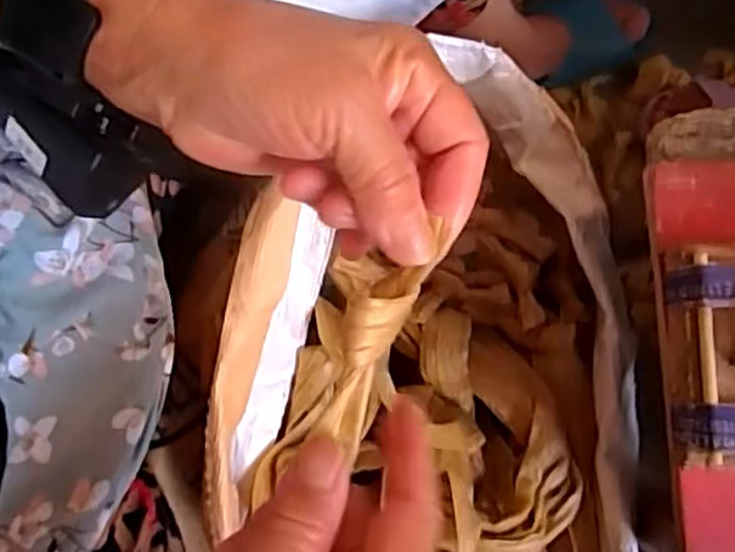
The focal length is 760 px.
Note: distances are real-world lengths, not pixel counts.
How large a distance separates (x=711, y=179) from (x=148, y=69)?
0.237m

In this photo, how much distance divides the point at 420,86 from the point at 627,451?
0.950 ft

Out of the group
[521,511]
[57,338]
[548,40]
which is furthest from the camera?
[548,40]

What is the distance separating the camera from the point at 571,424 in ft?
1.535

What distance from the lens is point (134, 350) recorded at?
357mm

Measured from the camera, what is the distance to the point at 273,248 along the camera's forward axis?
15.72 inches

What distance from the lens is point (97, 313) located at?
340 mm

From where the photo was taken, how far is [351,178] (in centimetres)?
24.4

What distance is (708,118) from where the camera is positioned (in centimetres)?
34.1

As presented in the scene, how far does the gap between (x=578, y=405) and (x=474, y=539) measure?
0.105 m

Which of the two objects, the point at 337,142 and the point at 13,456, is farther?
the point at 13,456

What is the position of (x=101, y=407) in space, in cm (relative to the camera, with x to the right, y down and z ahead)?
(-12.0, 5.9, 35.2)

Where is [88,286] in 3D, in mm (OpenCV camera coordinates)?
(-122, 4, 340)

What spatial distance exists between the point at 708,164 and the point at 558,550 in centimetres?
27.2

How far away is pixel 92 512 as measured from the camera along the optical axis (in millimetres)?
353

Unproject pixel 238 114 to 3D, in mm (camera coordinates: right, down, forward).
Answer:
(-41, -52, 243)

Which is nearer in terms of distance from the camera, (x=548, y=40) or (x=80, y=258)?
(x=80, y=258)

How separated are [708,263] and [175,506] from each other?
1.093 ft

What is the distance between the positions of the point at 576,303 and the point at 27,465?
0.320 m

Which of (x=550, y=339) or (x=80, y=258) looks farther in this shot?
(x=550, y=339)

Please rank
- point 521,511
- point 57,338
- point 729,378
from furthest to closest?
point 521,511 > point 57,338 > point 729,378

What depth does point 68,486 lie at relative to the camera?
0.343 metres

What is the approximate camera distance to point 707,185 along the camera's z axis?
1.069 feet
